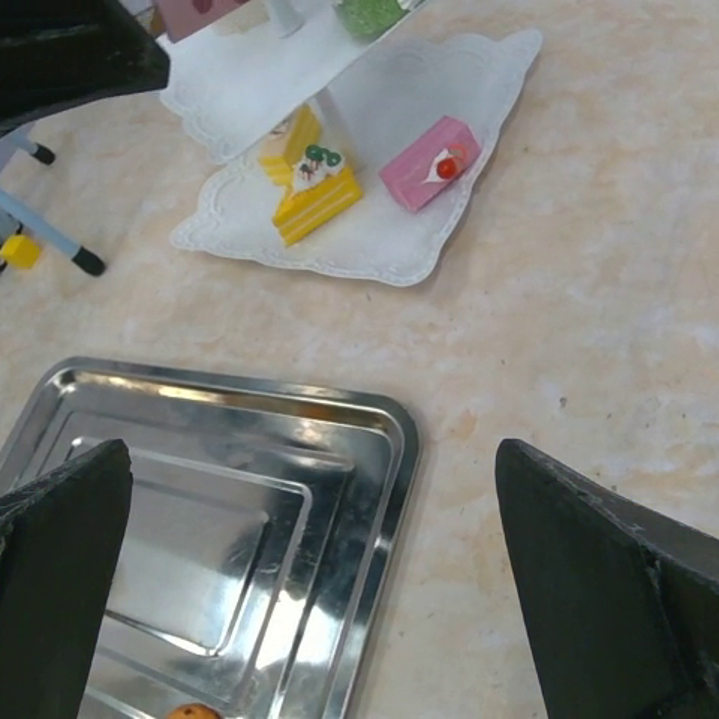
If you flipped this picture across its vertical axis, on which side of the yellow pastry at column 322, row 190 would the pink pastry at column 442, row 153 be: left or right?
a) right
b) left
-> b
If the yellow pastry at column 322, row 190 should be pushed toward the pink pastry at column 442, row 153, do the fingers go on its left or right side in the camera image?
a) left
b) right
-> a
